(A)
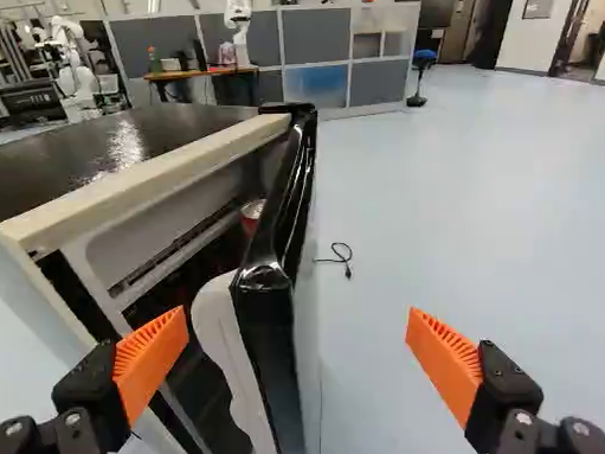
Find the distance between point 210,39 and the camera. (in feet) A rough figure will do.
10 ft

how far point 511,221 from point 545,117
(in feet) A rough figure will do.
10 ft

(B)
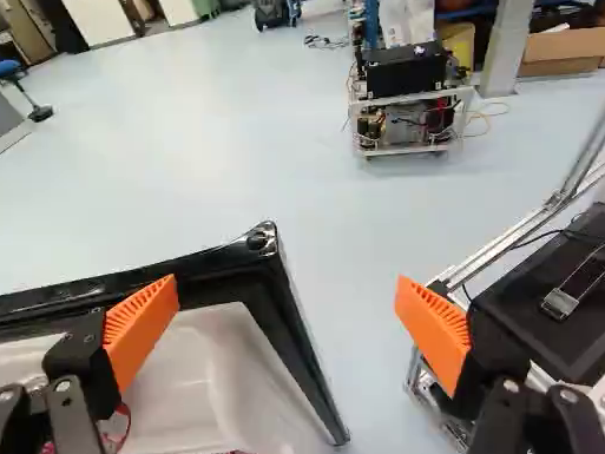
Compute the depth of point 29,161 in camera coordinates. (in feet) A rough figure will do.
8 ft

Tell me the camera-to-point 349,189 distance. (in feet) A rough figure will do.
5 ft

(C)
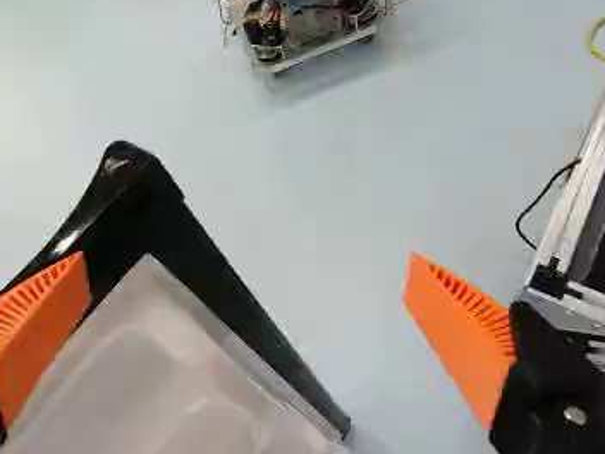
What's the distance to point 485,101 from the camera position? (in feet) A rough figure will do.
4 ft

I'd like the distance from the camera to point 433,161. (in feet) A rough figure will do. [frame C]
4 ft

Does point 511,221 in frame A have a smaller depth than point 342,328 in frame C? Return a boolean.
false

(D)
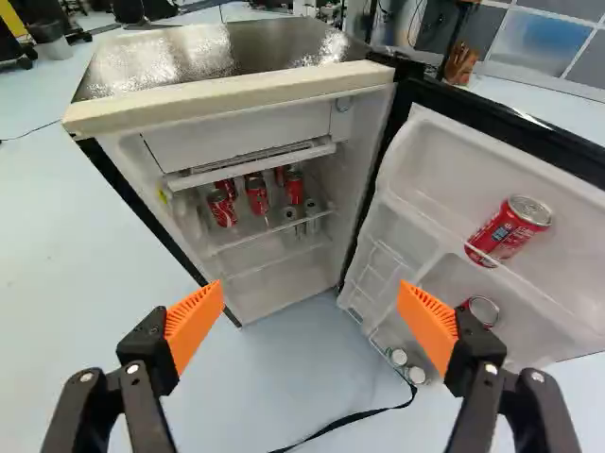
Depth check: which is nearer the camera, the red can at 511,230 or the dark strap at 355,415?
the red can

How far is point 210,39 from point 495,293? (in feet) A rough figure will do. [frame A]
11 ft

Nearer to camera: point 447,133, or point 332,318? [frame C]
point 332,318

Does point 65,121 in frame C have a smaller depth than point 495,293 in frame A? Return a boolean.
false

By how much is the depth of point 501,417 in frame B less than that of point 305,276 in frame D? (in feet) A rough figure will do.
3 ft

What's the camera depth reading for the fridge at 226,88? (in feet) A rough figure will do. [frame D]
1 ft

